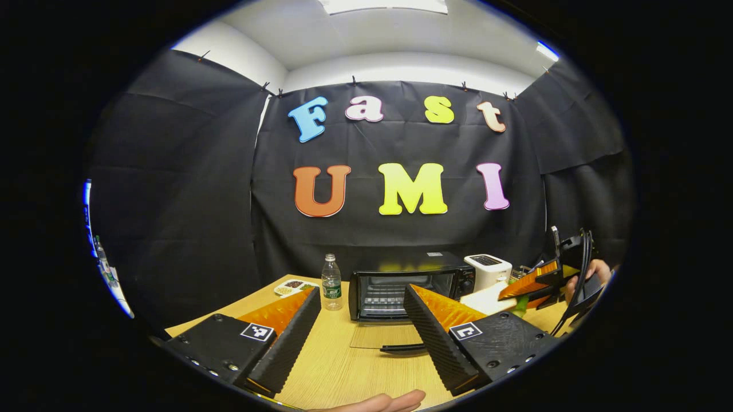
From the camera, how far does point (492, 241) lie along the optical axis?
2.570ft

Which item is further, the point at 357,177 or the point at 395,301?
the point at 357,177

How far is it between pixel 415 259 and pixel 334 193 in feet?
1.86

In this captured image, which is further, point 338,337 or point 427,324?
point 338,337

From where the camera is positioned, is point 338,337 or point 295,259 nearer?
point 338,337

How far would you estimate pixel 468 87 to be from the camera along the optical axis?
85.3cm

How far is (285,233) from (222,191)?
42.4 centimetres

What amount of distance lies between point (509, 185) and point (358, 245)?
91.0 cm

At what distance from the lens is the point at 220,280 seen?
2.058ft

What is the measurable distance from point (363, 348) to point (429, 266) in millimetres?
294

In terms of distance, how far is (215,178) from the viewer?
65.2cm

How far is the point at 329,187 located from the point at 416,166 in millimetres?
475

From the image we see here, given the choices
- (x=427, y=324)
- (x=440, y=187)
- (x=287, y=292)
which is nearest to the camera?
(x=427, y=324)

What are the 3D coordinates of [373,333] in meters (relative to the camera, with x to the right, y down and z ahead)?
(0.026, 0.372, 0.384)

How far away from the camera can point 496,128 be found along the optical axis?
775 mm

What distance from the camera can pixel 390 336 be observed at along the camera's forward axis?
36.6 cm

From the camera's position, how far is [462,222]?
0.82 m

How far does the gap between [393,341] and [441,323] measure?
40.1 centimetres

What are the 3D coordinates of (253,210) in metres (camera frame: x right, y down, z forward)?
(-0.624, 0.003, 0.906)

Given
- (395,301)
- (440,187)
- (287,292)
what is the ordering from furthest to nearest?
(440,187) > (287,292) > (395,301)

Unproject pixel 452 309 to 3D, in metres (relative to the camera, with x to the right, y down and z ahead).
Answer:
(0.057, 0.072, 0.092)

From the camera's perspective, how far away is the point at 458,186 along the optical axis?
862 mm

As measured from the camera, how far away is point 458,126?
87.5 centimetres
